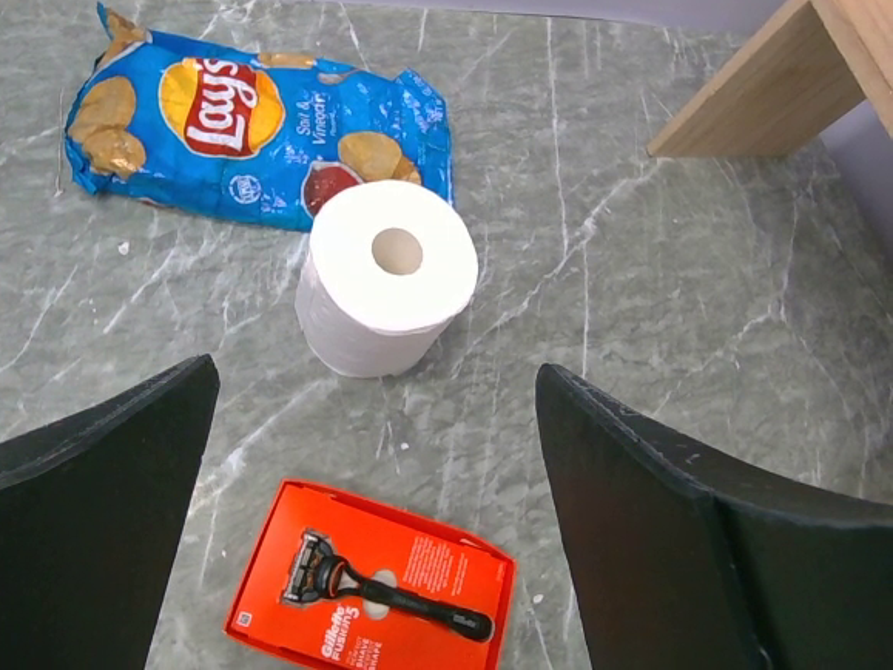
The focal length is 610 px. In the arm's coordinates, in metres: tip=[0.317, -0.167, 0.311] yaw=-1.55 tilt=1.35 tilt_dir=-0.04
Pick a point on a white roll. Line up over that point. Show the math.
White roll: at (390, 269)
Spot straight below the gripper: (274, 515)
Error right in the picture ≈ 0.055 m
Error up in the picture ≈ 0.154 m
Picture right, in the arm's axes = (cos(yaw), sin(yaw)) = (cos(-1.55), sin(-1.55)) = (0.021, -1.000)
Picture up, in the arm's axes = (-sin(yaw), cos(yaw)) = (1.000, 0.021)
Move = error right × picture right + error up × picture up = 0.055 × (0.021, -1.000) + 0.154 × (1.000, 0.021) = (0.155, -0.052) m
New position = tip + move = (0.317, -0.167) + (0.155, -0.052) = (0.472, -0.219) m
Distance to move = √(0.155² + (-0.052)²) = 0.163 m
Lined up to begin with (within 0.02 m)? 0.163 ≥ 0.02, so no
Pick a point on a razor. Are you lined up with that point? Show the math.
Razor: at (323, 576)
Spot straight below the gripper: (274, 515)
Error right in the picture ≈ 0.034 m
Error up in the picture ≈ -0.035 m
Picture right, in the arm's axes = (cos(yaw), sin(yaw)) = (cos(-1.55), sin(-1.55)) = (0.021, -1.000)
Picture up, in the arm's axes = (-sin(yaw), cos(yaw)) = (1.000, 0.021)
Move = error right × picture right + error up × picture up = 0.034 × (0.021, -1.000) + (-0.035) × (1.000, 0.021) = (-0.034, -0.035) m
New position = tip + move = (0.317, -0.167) + (-0.034, -0.035) = (0.283, -0.202) m
Distance to move = √((-0.034)² + (-0.035)²) = 0.049 m
Lined up (within 0.02 m)? 0.049 ≥ 0.02, so no
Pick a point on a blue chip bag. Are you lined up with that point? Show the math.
Blue chip bag: at (205, 128)
Spot straight below the gripper: (274, 515)
Error right in the picture ≈ -0.085 m
Error up in the picture ≈ 0.278 m
Picture right, in the arm's axes = (cos(yaw), sin(yaw)) = (cos(-1.55), sin(-1.55)) = (0.021, -1.000)
Picture up, in the arm's axes = (-sin(yaw), cos(yaw)) = (1.000, 0.021)
Move = error right × picture right + error up × picture up = -0.085 × (0.021, -1.000) + 0.278 × (1.000, 0.021) = (0.276, 0.091) m
New position = tip + move = (0.317, -0.167) + (0.276, 0.091) = (0.593, -0.076) m
Distance to move = √(0.276² + 0.091²) = 0.291 m
Lined up (within 0.02 m)? 0.291 ≥ 0.02, so no
